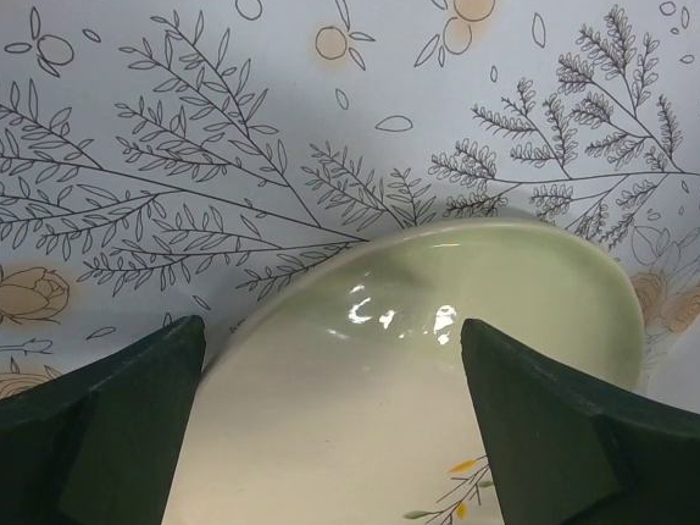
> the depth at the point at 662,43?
roughly 15.8 cm
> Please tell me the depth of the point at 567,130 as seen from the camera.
roughly 16.2 cm
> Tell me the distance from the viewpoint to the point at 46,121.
roughly 11.1 cm
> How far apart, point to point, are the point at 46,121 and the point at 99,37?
roughly 2.4 cm
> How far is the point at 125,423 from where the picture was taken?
roughly 9.5 cm
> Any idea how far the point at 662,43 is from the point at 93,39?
roughly 17.0 cm
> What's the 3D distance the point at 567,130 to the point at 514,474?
roughly 11.3 cm
